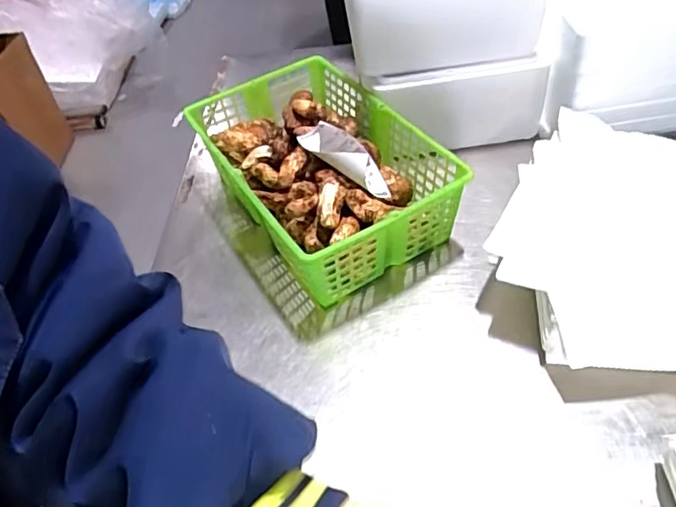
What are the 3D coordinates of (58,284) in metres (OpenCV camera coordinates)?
(-0.147, 0.016, 0.289)

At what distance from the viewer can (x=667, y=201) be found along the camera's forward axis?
25.51 inches

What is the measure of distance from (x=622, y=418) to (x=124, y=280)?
0.435m

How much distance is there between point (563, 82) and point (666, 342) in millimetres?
340

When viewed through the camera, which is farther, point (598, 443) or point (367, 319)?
point (367, 319)

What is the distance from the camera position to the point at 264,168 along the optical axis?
0.692 m

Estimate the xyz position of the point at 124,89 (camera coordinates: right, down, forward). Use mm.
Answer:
(-1041, -800, 2674)

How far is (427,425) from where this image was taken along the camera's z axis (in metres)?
0.523

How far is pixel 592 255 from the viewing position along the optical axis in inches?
26.63

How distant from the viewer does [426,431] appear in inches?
20.47

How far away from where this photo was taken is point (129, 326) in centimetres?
29.1

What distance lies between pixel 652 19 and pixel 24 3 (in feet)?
8.369

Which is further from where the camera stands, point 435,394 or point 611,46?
point 611,46

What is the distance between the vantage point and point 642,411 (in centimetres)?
49.0

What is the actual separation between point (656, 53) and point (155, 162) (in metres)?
2.328

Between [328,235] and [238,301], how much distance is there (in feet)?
0.431

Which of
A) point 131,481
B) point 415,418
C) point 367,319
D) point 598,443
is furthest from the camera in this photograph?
point 367,319

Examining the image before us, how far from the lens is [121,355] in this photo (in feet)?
0.886

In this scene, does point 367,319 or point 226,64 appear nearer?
point 367,319

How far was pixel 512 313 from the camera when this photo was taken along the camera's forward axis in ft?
1.894

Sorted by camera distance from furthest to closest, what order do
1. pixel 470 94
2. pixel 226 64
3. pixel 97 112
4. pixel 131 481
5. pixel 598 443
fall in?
1. pixel 97 112
2. pixel 226 64
3. pixel 470 94
4. pixel 598 443
5. pixel 131 481

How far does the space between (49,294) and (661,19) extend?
2.180 feet

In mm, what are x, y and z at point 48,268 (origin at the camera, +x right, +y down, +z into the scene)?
(-155, 8, 294)
